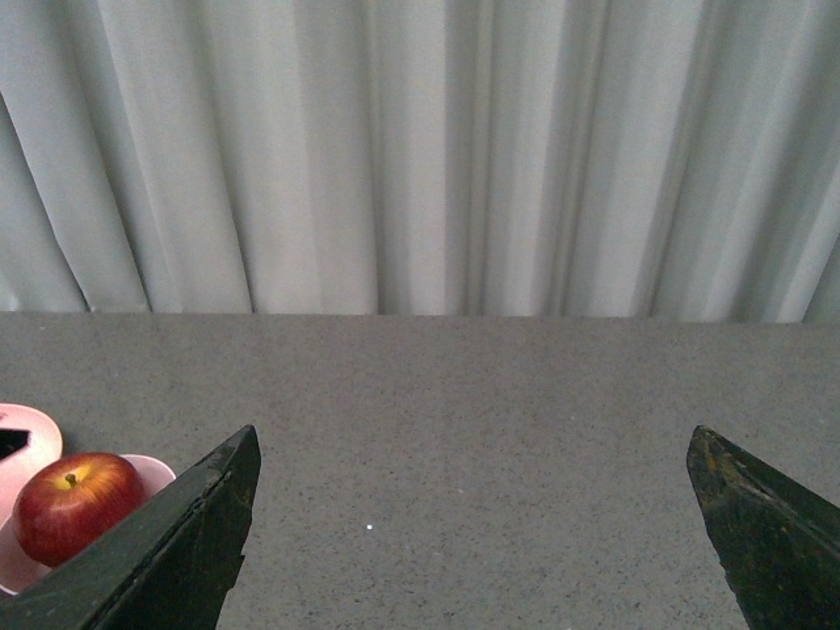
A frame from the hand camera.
Q1. From the tips of the fingers, how far forward along the approach axis is the apple seen at (x=75, y=504) (centimetres)? Roughly is fine.
A1. 16 cm or so.

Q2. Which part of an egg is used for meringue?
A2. The egg white

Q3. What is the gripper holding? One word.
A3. Nothing

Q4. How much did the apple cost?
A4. I can't tell the apple's price from a photo.

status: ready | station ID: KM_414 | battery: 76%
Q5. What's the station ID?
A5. The station ID is KM_414.

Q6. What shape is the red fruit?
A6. Round, like a ball

